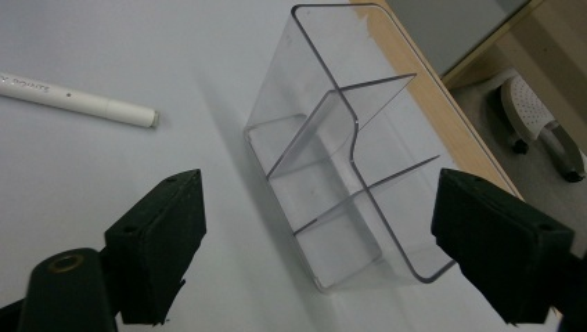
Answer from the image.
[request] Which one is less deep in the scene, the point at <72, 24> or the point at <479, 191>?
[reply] The point at <479, 191>
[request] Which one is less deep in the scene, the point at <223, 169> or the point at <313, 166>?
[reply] The point at <313, 166>
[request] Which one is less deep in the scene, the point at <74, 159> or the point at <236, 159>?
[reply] The point at <74, 159>
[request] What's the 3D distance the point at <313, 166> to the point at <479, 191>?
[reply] ~9.1 cm
